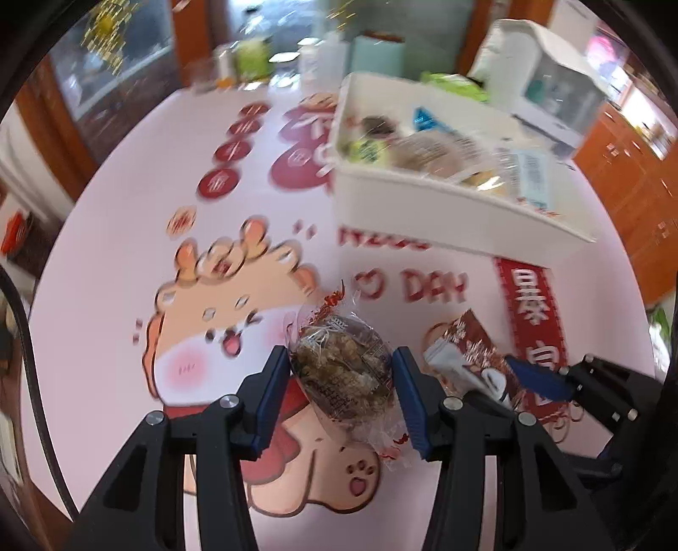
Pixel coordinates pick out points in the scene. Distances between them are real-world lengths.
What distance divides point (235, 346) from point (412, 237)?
18.7 centimetres

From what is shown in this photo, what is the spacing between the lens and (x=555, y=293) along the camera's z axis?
24.2 centimetres

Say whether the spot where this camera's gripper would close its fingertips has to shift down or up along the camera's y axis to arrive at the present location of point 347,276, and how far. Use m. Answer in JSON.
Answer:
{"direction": "up", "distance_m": 0.045}

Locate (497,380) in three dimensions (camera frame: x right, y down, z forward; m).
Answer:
(0.100, 0.058, 0.133)

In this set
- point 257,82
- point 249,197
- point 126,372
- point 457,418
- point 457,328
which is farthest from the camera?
point 257,82

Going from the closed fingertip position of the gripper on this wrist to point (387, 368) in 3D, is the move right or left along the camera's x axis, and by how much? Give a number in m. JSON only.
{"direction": "right", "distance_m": 0.022}

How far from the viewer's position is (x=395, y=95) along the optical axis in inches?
11.45

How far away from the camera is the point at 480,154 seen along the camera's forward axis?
215 millimetres

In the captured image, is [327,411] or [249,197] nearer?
[327,411]

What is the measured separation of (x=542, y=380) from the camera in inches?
4.59

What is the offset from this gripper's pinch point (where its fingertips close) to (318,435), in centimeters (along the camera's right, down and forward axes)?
(-1.3, 7.3, 3.8)

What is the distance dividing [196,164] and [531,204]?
0.426m

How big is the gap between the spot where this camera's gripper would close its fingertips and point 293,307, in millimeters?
89

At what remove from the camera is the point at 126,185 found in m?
0.266

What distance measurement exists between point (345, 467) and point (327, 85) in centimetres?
59.4

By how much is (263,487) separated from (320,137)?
39.7 cm

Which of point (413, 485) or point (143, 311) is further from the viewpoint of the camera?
point (143, 311)

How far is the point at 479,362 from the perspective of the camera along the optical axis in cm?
13.8

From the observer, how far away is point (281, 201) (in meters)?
0.260

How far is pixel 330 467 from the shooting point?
0.158 metres

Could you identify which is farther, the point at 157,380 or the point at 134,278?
the point at 134,278

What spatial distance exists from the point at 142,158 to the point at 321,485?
1.595 feet

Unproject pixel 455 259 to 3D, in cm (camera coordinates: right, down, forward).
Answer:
(12.0, -2.9, 24.6)

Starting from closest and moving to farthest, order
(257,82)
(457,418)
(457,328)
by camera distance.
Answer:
1. (457,418)
2. (457,328)
3. (257,82)

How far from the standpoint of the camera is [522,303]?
0.231 metres

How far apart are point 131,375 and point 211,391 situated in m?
0.085

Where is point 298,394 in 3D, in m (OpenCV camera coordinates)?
(-0.029, 0.079, 0.181)
